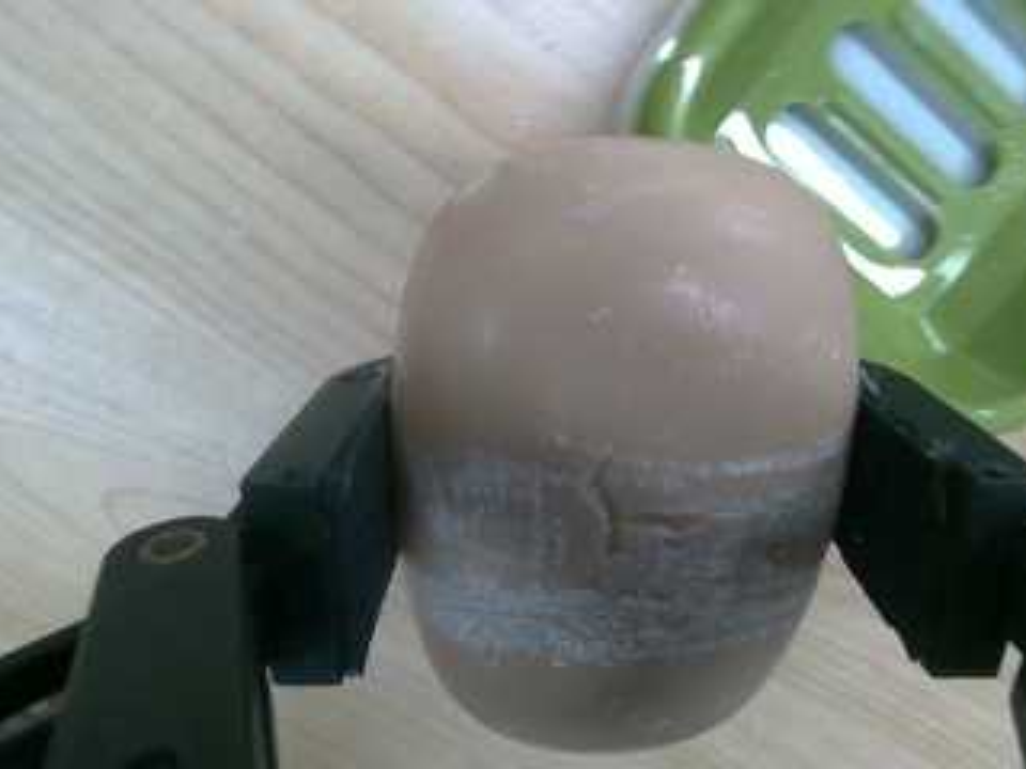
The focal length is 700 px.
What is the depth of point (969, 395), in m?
0.13
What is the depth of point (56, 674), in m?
0.06
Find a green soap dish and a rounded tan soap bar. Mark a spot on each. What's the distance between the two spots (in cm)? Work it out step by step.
Green soap dish: pixel (1014, 136), depth ≈ 13.4 cm
Rounded tan soap bar: pixel (626, 344), depth ≈ 6.9 cm
Offset in the image plane ≈ 9.2 cm
Depth offset = 13.4 - 6.9 = 6.5 cm
Total distance = sqrt(offset in the image plane^2 + depth offset^2) = sqrt(9.2^2 + 6.5^2) = 11.3 cm
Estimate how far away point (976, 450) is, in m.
0.07
